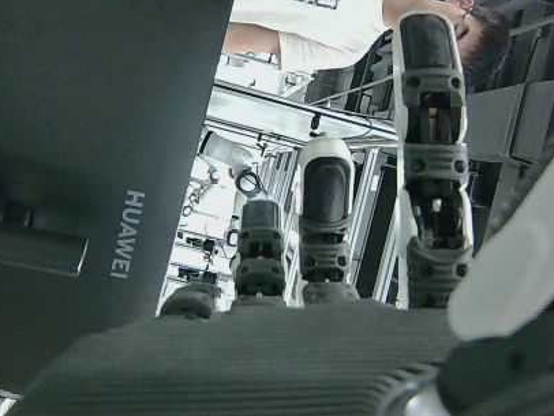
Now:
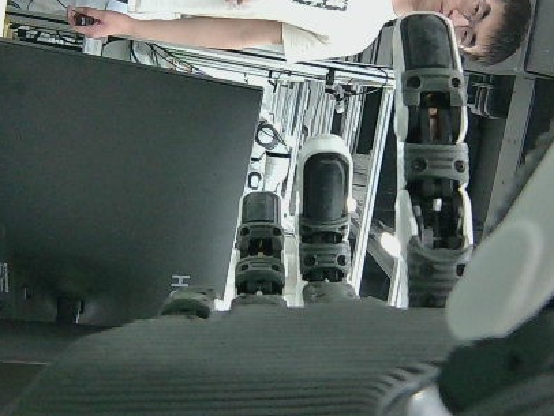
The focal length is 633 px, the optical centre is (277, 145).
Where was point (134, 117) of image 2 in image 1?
[106, 12]
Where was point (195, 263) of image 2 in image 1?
[152, 180]
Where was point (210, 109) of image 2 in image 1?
[181, 10]
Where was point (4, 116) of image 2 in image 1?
out of view
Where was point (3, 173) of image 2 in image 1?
out of view
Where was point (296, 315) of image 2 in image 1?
on the gripper
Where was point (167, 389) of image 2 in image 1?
on the gripper
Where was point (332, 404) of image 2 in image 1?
on the gripper
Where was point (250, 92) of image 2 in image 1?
out of view
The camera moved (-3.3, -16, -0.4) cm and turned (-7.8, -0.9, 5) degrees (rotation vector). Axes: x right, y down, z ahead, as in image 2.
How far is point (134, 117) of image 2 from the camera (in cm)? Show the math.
Same point in image 1: (106, 12)
Lens distortion: small
With the camera's turn undone = (106, 12) rotated by (7.8, 0.9, -5) degrees = (95, -64)
Shift in y = -64 - 117 = -181 px
Pixels from centre = -64 - 145 = -209 px
Depth = (focal length * move down - pixels from centre * move ahead) / shift = (633 * (-16) - (-209) * (-0.4)) / (-181) = (-10128 - 83.6) / (-181) = -10211.6 / (-181) = 56.4 cm
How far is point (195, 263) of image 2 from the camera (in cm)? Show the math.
Same point in image 1: (152, 180)
Lens distortion: small
With the camera's turn undone = (152, 180) rotated by (7.8, 0.9, -5) degrees = (162, 104)
Shift in y = 104 - 263 = -159 px
Pixels from centre = 104 - 145 = -41 px
Depth = (focal length * move down - pixels from centre * move ahead) / shift = (633 * (-16) - (-41) * (-0.4)) / (-159) = (-10128 - 16.4) / (-159) = -10144.4 / (-159) = 63.8 cm
